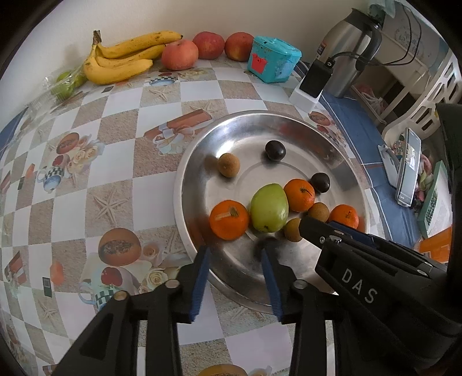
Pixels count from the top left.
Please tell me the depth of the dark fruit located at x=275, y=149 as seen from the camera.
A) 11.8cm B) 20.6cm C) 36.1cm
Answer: B) 20.6cm
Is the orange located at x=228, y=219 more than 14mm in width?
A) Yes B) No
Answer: A) Yes
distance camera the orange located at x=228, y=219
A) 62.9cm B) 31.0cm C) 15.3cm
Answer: C) 15.3cm
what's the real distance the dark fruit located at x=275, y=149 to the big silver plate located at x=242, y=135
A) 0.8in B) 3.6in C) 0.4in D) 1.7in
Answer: D) 1.7in
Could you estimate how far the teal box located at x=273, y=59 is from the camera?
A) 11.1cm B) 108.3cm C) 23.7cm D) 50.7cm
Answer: C) 23.7cm
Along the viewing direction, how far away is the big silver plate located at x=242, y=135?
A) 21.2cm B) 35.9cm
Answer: A) 21.2cm
